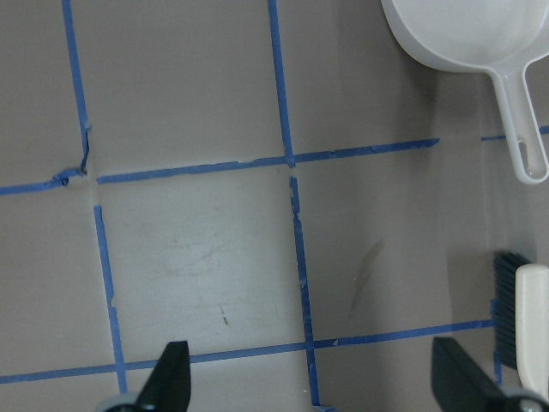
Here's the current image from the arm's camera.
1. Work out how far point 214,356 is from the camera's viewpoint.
Around 50.6 cm.
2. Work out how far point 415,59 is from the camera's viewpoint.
Around 47.3 cm.
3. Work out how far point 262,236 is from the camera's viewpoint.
Around 49.4 cm.
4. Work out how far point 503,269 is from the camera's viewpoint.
Around 49.4 cm.
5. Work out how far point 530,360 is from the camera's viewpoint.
Around 46.2 cm.
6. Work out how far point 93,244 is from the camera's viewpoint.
Around 48.9 cm.
